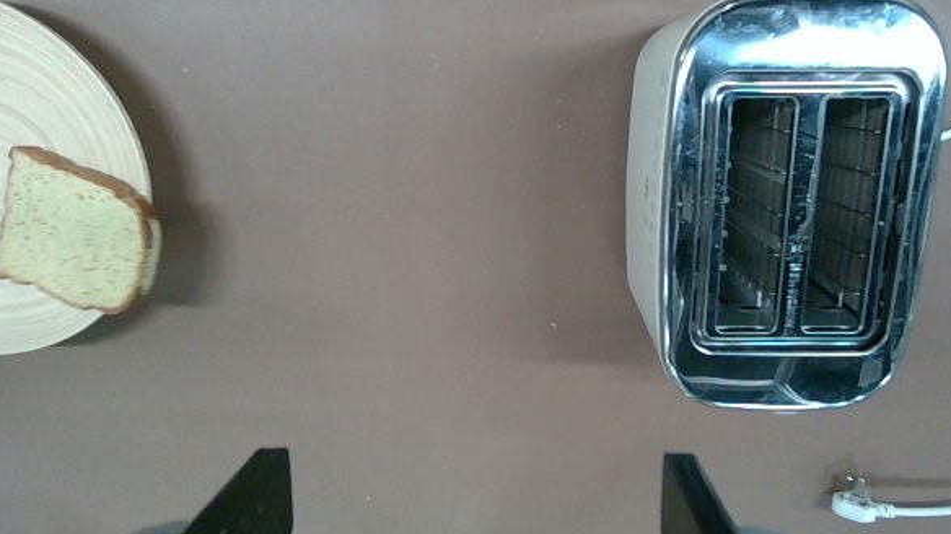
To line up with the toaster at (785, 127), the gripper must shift right.
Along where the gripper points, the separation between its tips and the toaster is 207 mm.
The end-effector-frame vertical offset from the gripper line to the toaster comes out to 99 mm up.
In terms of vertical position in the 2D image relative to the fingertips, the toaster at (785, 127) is further up.
